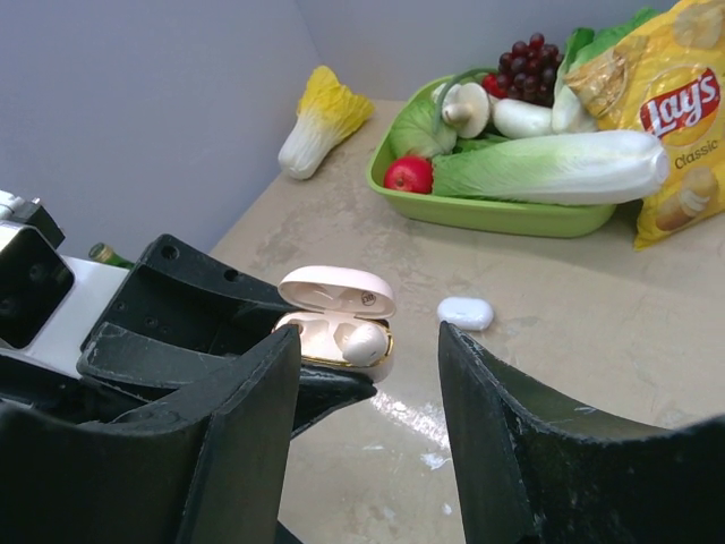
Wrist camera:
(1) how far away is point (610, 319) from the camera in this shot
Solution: Maybe 19.0 in.
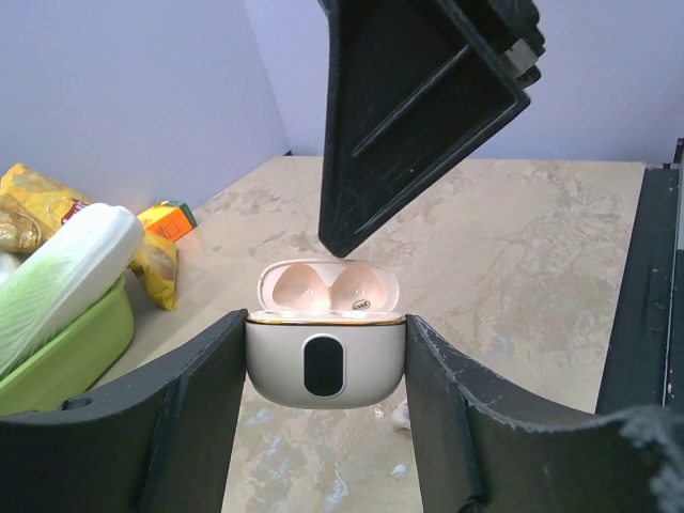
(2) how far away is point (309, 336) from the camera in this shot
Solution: Maybe 5.1 in.
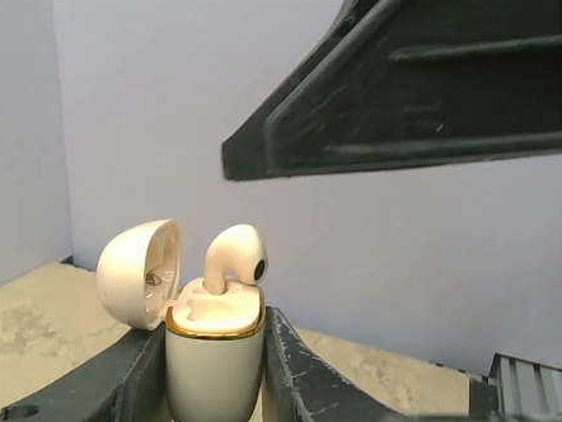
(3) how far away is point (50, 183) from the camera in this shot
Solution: Maybe 32.5 in.
